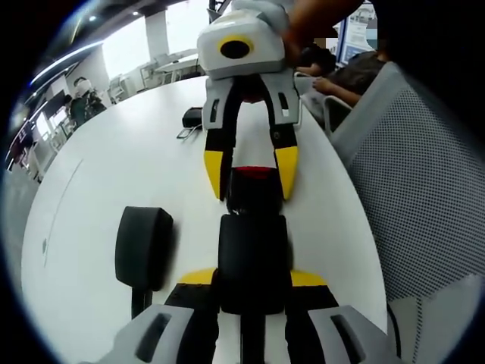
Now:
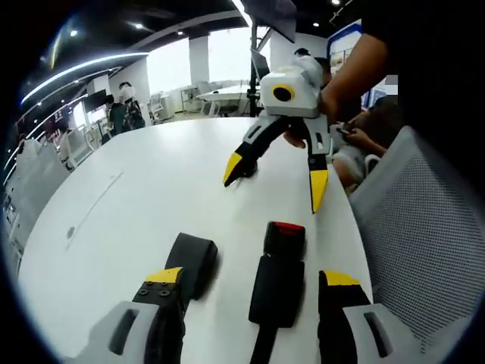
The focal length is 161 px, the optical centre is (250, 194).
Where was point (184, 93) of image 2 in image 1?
[144, 70]
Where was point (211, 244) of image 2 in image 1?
[161, 212]
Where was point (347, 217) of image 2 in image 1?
[331, 158]
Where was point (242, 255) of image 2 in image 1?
[204, 218]
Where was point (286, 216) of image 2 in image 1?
[255, 162]
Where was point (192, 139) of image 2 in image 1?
[147, 106]
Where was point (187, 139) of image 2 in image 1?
[143, 107]
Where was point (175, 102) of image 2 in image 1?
[135, 82]
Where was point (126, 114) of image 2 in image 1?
[86, 106]
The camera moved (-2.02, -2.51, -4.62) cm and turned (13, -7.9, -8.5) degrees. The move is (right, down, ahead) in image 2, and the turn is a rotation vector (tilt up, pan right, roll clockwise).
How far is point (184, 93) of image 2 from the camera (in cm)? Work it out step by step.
In image 1: (144, 70)
Lens distortion: too large to triangulate
Depth by eye ≈ 355.8 cm
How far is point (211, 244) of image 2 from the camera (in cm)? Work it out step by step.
In image 1: (161, 212)
Lens distortion: too large to triangulate
Depth by eye ≈ 17.6 cm
